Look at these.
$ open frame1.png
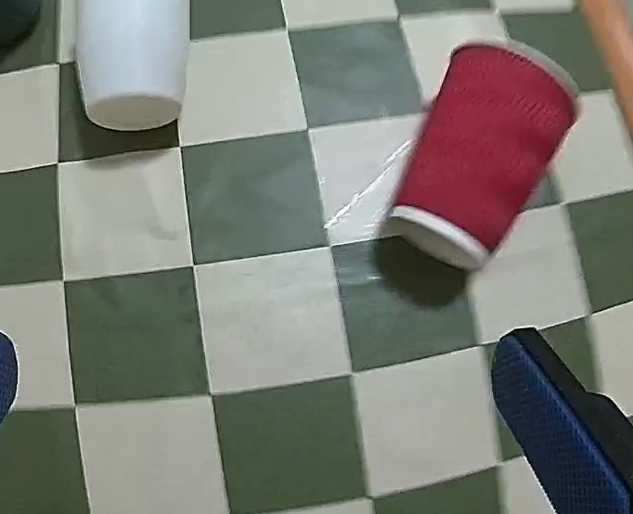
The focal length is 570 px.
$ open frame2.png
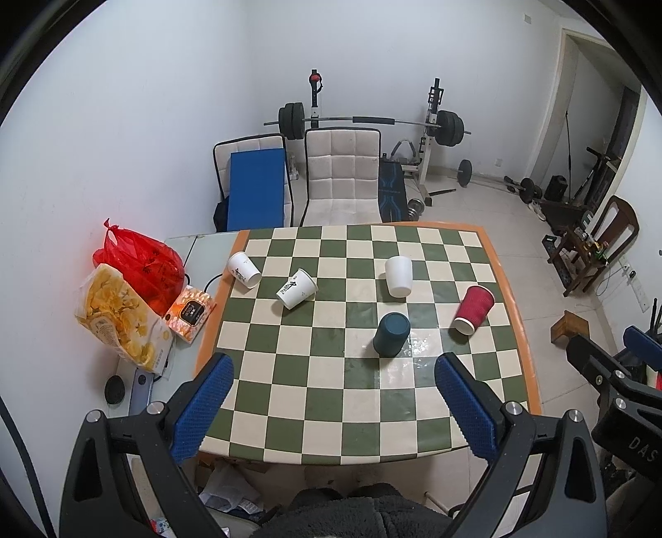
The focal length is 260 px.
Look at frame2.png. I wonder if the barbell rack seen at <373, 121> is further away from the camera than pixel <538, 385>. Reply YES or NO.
YES
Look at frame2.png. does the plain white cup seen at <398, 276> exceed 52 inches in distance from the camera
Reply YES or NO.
NO
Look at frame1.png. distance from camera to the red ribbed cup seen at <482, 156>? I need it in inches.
11.1 inches or so.
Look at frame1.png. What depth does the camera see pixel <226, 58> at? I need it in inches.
Pixel <226, 58> sits about 13.9 inches away.
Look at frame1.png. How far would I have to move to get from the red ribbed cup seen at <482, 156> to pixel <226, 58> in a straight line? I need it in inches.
7.0 inches
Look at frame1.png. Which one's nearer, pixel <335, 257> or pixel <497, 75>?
Pixel <497, 75> is closest.
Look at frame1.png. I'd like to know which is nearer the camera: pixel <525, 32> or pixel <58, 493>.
Pixel <58, 493> is closer.
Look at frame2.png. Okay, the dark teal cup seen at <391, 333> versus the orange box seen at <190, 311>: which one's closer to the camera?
I'd say the dark teal cup.
